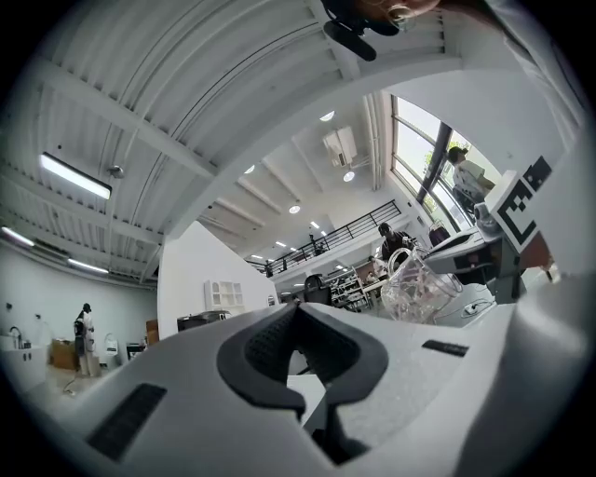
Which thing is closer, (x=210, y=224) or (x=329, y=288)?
(x=329, y=288)

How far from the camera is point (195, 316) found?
149.0 cm

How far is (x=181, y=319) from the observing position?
1503 mm

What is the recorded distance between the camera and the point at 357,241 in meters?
6.042

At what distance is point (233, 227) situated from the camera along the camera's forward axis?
26.262 ft

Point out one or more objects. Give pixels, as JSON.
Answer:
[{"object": "pitcher", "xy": [420, 285]}]

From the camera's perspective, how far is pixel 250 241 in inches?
348.77

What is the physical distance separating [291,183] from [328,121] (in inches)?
126.82

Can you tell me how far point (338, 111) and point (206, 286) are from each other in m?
6.722

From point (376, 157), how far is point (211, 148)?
5736 millimetres

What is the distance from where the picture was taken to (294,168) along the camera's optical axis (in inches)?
231.83

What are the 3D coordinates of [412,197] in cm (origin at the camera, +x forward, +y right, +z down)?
(445.0, 453.3, -146.5)

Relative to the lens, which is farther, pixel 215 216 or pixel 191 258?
pixel 215 216

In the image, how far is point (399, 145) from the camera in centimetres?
371.8

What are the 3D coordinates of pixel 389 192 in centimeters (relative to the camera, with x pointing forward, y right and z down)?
(590.2, 455.5, -209.4)

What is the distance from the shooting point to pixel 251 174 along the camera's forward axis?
572.6 cm

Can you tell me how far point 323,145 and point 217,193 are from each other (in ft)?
16.768

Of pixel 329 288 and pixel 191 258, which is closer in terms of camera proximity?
pixel 329 288
